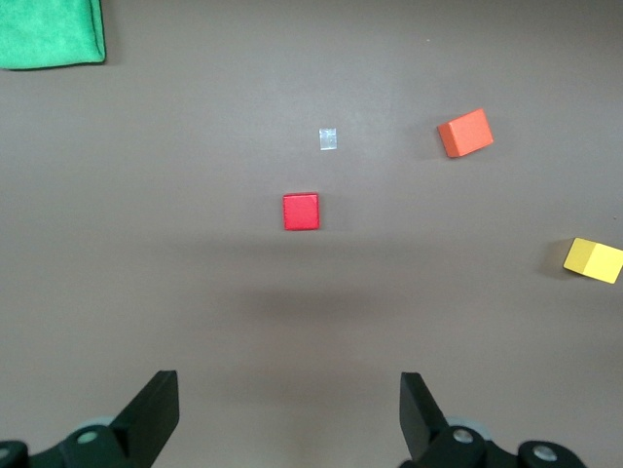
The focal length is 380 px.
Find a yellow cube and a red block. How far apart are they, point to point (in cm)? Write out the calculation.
Yellow cube: at (596, 260), depth ≈ 53.1 cm
Red block: at (302, 207), depth ≈ 52.8 cm
Difference in the image plane ≈ 42.4 cm
Depth difference = 53.1 − 52.8 = 0.3 cm
Distance = √(difference in the image plane² + depth difference²) = √(42.4² + 0.3²) = 42.4 cm
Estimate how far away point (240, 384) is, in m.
0.622
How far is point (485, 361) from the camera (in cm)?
61.3
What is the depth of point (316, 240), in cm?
57.8
